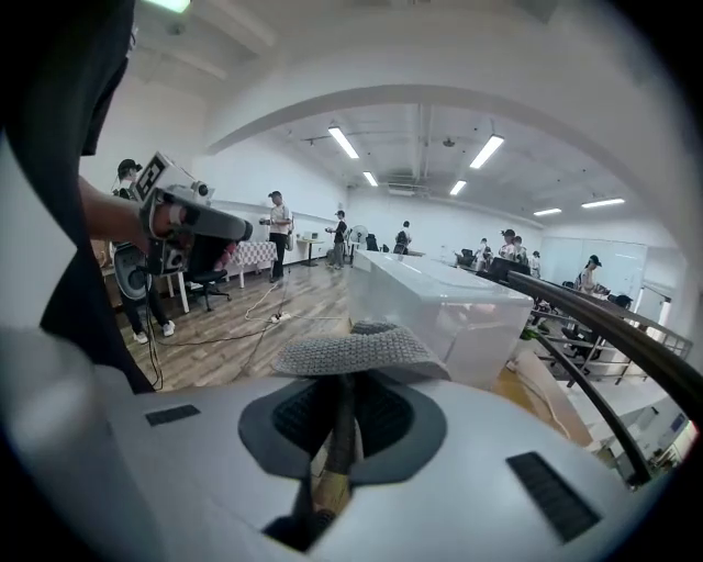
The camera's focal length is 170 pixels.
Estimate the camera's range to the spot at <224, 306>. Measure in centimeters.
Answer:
Approx. 189.1 centimeters
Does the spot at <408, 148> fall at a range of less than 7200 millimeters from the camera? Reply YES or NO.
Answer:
YES
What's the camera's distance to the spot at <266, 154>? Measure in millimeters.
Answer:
Approx. 2620 millimeters
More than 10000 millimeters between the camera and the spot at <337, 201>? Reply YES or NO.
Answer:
NO
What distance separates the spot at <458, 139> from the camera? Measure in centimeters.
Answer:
Approx. 259.5 centimeters
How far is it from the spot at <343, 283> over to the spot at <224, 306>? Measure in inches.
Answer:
Approx. 90.7 inches
